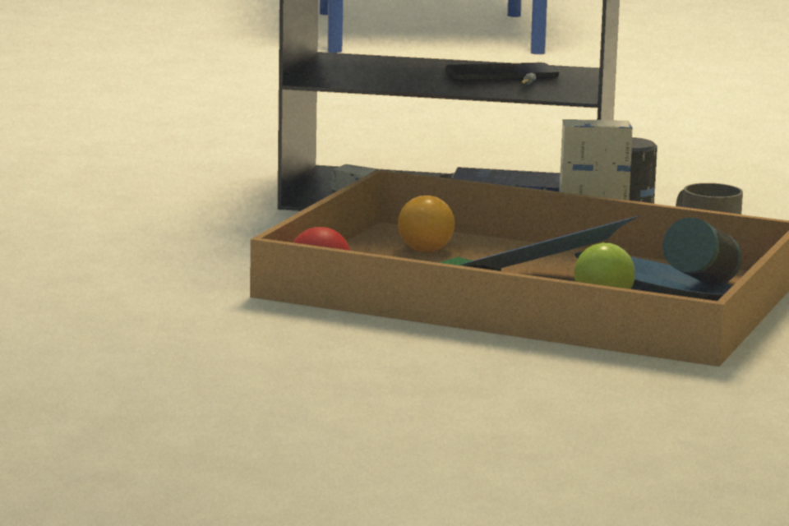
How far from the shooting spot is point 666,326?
280.7 centimetres

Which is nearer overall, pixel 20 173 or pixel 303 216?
pixel 303 216

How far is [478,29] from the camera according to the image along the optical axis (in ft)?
15.58

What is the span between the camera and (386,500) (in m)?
2.38

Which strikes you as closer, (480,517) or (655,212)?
(480,517)

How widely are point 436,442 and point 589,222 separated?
30.36 inches

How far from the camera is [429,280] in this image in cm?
291.0

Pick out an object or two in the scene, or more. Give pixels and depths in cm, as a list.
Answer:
- phone (500, 71): 345.5 cm
- plate (551, 246): 293.3 cm

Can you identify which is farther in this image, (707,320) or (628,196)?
(628,196)

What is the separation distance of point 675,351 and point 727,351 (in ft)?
0.21

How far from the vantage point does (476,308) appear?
2.90m

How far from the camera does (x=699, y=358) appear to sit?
2.80 metres

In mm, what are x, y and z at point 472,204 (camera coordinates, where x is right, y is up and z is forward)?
(107, 80, 3293)

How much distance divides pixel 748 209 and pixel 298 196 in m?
0.65

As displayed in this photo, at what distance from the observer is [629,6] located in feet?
16.51

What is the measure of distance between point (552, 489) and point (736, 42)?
2420mm

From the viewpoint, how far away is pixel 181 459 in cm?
247.1

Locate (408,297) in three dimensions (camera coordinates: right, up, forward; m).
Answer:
(0.016, -0.042, 2.927)
